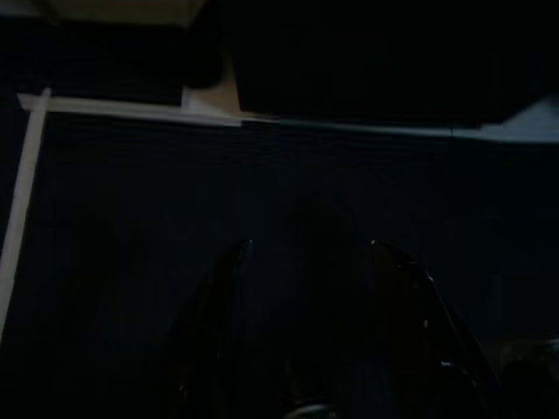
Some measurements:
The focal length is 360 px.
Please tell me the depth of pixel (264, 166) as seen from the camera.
68.4cm
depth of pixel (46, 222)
64.5cm
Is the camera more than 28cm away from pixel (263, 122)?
yes
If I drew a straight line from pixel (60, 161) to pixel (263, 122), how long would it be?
39.0cm
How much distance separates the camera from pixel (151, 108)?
69.6cm
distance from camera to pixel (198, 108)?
70.1cm
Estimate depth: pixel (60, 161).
66.6cm
